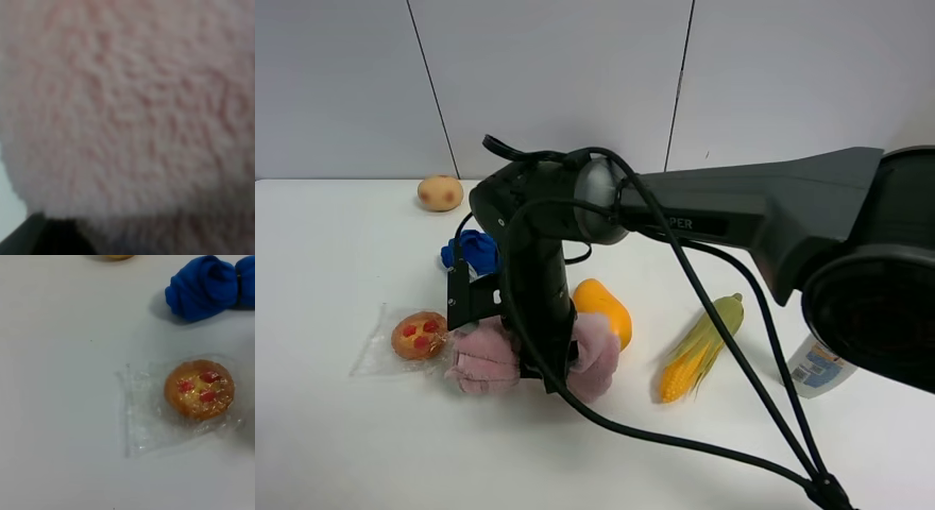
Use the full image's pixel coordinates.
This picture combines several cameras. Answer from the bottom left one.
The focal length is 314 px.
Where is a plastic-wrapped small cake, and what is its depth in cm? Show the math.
Position in the image: (199, 389)
Opposite edges: (176, 367), (224, 411)
Apparent size = sqrt((224 - 176)**2 + (411 - 367)**2) = 65 px
Real size ~ 7.7 cm
Distance = focal length * real size / apparent size = 314 * 7.7 / 65 = 37.2 cm
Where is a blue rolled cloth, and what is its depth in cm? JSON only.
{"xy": [233, 283], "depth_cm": 45.9}
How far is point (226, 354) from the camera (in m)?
0.443
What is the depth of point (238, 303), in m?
0.492
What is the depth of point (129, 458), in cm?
35.7
